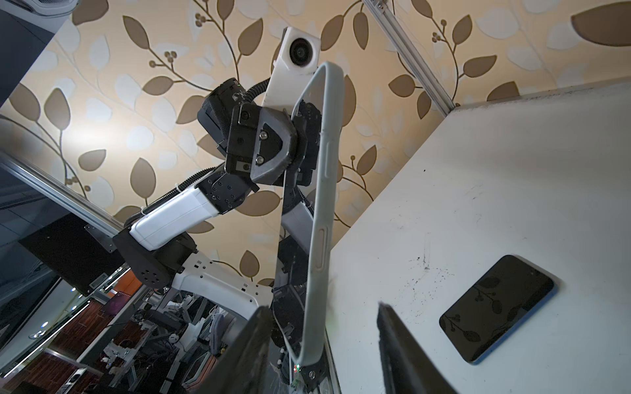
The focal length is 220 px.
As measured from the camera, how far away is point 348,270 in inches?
24.08

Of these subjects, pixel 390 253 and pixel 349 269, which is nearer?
pixel 390 253

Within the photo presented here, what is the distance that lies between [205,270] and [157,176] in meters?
0.391

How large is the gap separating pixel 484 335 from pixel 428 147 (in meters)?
0.526

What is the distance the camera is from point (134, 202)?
0.671m

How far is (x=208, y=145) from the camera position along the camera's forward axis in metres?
0.682

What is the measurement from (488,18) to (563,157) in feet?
1.074

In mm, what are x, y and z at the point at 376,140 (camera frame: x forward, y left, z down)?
(781, -197, -173)

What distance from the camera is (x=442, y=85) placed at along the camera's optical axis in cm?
73.3

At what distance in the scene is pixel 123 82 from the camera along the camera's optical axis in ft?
1.973

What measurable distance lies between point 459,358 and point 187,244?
507 mm

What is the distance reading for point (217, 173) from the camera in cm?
32.9

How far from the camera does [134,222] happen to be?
40.0 centimetres

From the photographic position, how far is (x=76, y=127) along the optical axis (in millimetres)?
603

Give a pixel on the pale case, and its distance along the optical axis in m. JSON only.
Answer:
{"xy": [322, 205], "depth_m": 0.105}

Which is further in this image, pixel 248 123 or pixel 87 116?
pixel 87 116

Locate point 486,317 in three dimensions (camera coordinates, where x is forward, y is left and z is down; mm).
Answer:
(301, -226, 159)

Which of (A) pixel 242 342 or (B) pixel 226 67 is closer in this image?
(A) pixel 242 342
